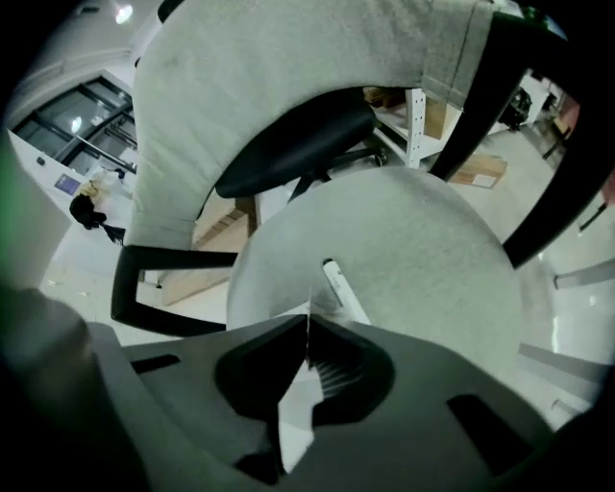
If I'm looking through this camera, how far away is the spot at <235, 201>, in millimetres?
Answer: 813 millimetres
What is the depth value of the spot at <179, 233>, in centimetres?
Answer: 22.0 centimetres
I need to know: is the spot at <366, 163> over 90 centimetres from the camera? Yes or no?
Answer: no
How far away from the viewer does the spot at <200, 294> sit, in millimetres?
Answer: 1062 millimetres
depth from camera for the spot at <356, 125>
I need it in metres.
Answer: 0.260 metres
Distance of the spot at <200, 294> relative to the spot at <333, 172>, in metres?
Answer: 1.420 metres
